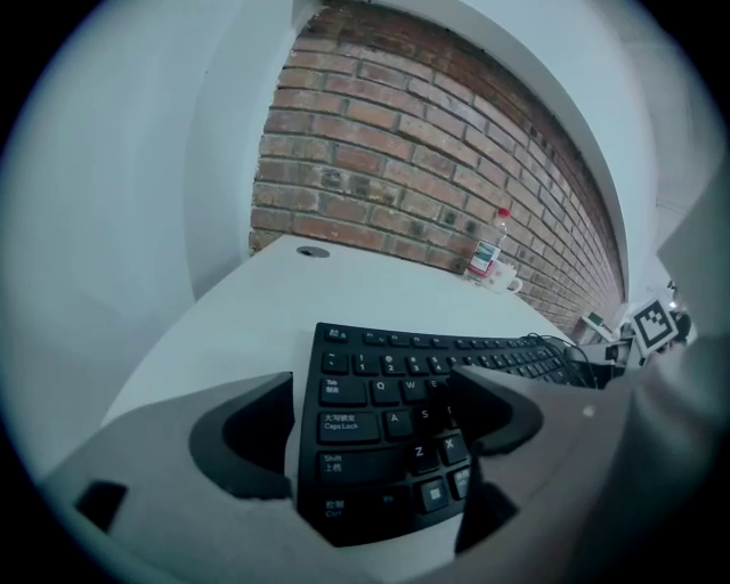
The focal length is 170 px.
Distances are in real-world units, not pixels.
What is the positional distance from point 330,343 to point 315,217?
14.18 inches

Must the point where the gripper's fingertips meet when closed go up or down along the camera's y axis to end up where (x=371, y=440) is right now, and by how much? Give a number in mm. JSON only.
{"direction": "down", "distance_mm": 20}

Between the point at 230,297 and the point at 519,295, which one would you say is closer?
the point at 230,297

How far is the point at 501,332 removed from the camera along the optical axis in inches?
9.92

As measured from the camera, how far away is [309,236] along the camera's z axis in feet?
1.322

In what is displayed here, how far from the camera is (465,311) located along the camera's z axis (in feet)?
0.932

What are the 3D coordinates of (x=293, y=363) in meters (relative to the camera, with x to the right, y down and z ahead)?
(-0.058, 0.055, 0.119)

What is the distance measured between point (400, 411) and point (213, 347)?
142mm

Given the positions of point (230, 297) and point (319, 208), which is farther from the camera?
point (319, 208)

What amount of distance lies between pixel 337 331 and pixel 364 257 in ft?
0.974

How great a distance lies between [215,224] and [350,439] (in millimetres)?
399

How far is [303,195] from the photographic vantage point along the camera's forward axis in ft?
1.164

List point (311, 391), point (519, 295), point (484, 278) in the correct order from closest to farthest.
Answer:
point (311, 391) < point (484, 278) < point (519, 295)

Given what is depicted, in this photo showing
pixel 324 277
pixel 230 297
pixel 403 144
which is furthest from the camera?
pixel 403 144

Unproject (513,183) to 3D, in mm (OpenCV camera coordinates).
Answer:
(443, -331, 386)

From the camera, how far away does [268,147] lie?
0.288 meters

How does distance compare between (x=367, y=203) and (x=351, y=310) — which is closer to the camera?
(x=351, y=310)

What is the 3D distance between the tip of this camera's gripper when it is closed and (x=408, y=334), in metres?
0.032

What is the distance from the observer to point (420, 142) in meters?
0.324

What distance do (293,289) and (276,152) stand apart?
1.118 ft

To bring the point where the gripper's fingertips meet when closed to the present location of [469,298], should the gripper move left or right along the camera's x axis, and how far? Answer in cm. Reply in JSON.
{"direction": "right", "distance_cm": 21.2}

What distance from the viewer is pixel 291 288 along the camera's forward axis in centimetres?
20.6

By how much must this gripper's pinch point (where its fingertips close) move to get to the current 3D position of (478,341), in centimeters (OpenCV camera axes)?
(8.6, -0.9, 2.1)

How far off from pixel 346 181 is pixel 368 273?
8.91 inches

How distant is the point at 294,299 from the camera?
189 millimetres

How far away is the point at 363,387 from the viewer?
9.2 cm

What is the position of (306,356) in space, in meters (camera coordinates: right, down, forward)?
(-0.051, 0.053, 0.129)
